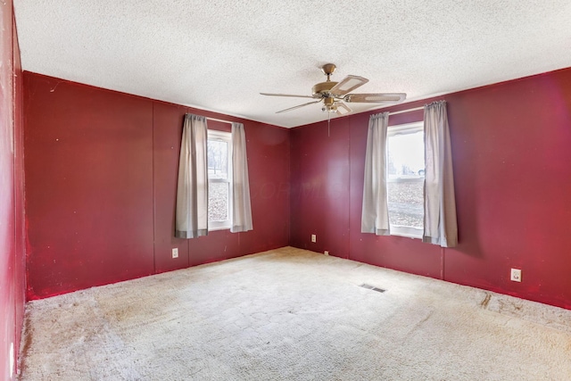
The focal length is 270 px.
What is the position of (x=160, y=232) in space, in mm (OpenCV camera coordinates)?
(-1667, 558, 3594)

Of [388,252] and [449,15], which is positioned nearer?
[449,15]

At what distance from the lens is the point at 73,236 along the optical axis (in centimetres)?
295

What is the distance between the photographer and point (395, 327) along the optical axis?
226cm

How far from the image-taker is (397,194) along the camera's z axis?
381 cm

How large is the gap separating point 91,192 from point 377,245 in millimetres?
3755

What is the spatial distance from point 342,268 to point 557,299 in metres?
2.21

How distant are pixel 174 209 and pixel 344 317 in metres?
2.60

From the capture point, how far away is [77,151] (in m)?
2.98

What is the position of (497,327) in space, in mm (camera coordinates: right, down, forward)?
(1757, 1139, 2240)

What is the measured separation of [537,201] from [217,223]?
3950 millimetres

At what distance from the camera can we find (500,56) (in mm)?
2383

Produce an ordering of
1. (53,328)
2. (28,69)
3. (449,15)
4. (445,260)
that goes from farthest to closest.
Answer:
(445,260)
(28,69)
(53,328)
(449,15)

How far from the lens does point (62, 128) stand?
9.47ft

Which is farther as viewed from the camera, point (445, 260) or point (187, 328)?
point (445, 260)

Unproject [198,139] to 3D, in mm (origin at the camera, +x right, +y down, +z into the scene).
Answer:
(-1246, -729, 3871)

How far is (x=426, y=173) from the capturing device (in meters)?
3.35

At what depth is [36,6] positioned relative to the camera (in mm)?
1741

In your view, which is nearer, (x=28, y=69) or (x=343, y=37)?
(x=343, y=37)

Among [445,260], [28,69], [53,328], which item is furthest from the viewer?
[445,260]

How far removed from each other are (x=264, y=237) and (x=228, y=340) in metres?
2.81

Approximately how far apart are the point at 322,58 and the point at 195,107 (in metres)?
2.24

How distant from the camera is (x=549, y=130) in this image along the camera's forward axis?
2666 mm
